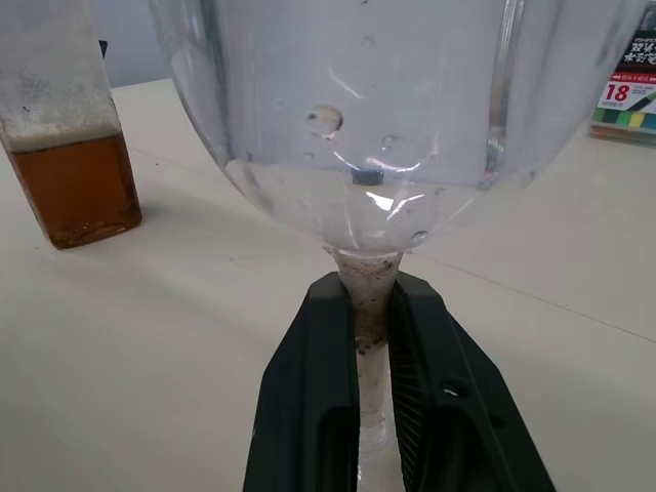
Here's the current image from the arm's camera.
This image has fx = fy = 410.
1. does the amber drink at <75, 190> sit further than 60 centimetres away from the lens
No
2. 16 centimetres — is point <370, 310> closer than that to the camera?
Yes
3. Please report the distance between the lens and point <501, 274>. Measure in cm.
22.5
